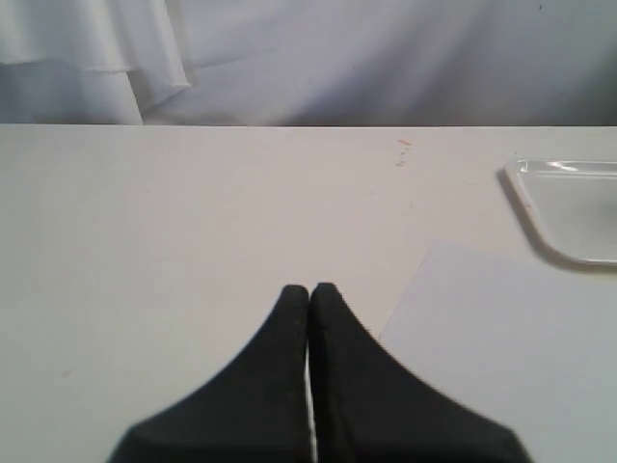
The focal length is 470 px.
[request] If we only count the gripper's forward direction, how far is the paper located at (515, 340) from the fingertips (cm)? Answer in JSON.
[reply] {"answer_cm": 19.1}
[request] Give the vertical distance between the gripper's pointing direction and the paper located at (515, 340) in the hand-mounted camera view. Give it in cm. Answer in JSON. Use signs: + is up.
[reply] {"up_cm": -13.8}
[request] You're trying to reach the paper located at (515, 340). Move left or right? Answer in JSON.
[reply] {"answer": "right"}
